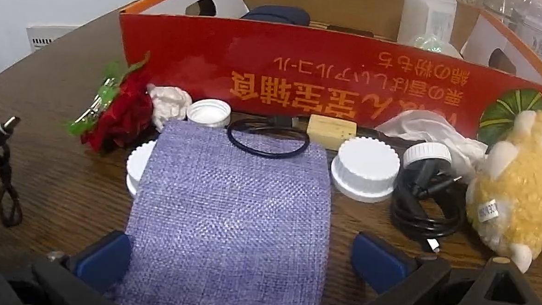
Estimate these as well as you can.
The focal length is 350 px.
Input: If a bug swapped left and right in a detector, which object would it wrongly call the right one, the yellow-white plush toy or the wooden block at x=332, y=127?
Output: the wooden block
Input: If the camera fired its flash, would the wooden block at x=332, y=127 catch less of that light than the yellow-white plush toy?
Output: yes
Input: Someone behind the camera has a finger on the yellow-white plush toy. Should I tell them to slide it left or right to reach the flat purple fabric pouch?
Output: left
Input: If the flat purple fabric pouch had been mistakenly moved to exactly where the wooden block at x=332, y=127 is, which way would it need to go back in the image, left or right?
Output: left
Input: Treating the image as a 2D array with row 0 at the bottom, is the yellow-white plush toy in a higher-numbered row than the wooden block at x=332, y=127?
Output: no
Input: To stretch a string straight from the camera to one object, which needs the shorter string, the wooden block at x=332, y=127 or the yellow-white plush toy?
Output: the yellow-white plush toy
